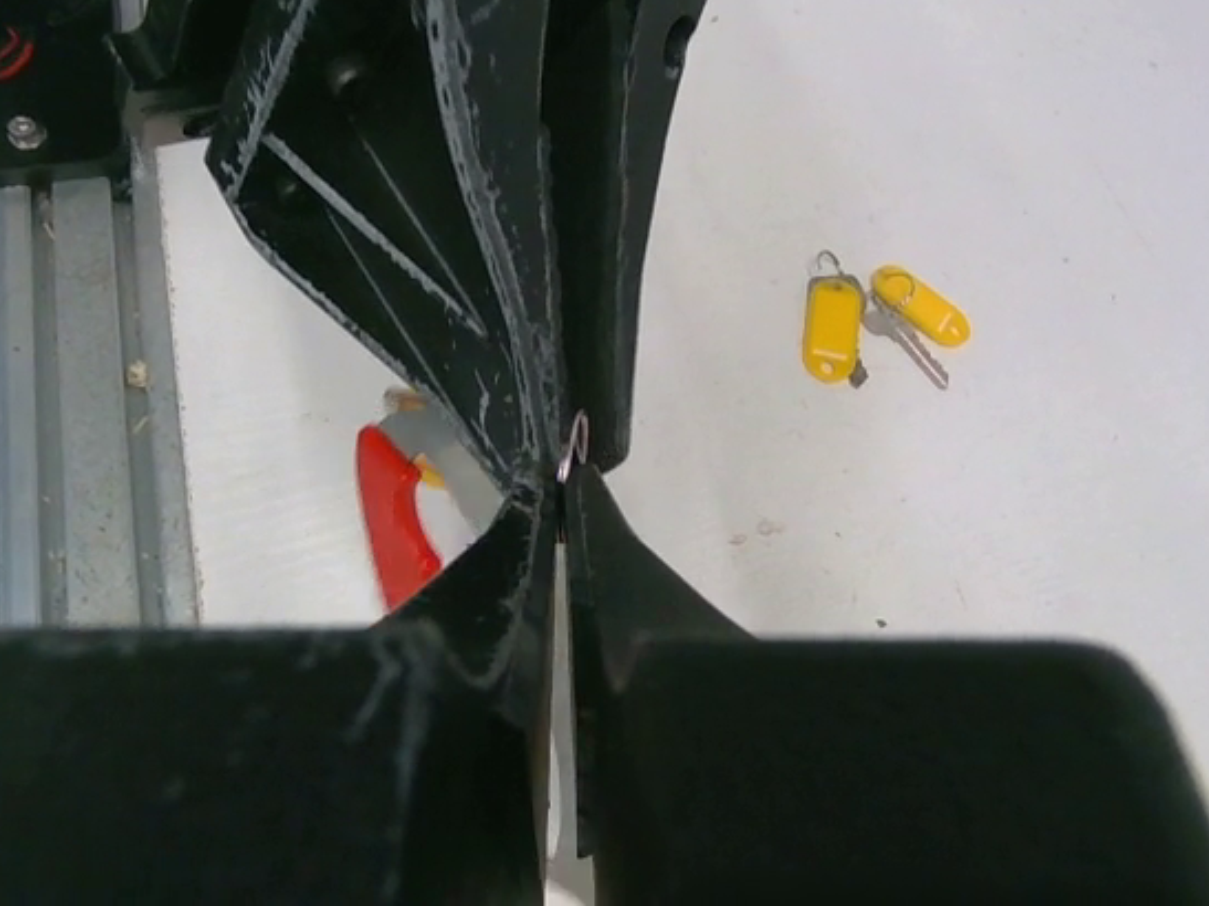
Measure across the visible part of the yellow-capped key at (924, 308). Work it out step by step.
Actual size ≈ 5.0 cm
Endpoints: (874, 272), (967, 340)
Size in the image = sqrt((967 - 874)^2 + (340 - 272)^2) = 115 px
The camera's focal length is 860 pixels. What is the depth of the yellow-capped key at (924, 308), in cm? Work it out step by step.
Depth = focal length * actual size / size in the image = 860 * 5.0 / 115 = 37.4 cm
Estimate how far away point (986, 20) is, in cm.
47.4
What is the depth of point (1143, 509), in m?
0.35
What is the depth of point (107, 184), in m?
0.35
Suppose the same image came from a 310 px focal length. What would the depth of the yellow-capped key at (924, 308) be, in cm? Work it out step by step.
Depth = focal length * actual size / size in the image = 310 * 5.0 / 115 = 13.5 cm
